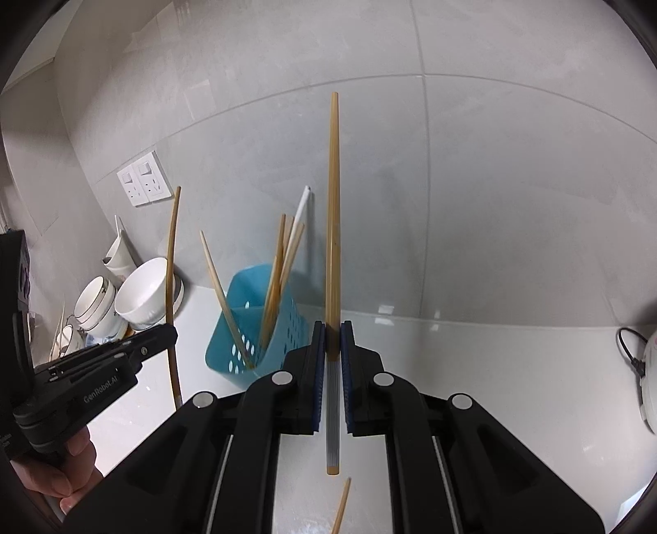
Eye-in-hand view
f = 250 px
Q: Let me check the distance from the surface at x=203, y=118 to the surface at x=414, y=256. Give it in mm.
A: Approximately 312 mm
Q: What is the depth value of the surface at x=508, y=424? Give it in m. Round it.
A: Approximately 0.22 m
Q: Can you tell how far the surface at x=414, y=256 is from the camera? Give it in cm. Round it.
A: Approximately 30 cm
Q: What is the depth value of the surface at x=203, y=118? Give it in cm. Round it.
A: Approximately 24 cm
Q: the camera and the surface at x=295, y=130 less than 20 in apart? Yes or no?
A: Yes
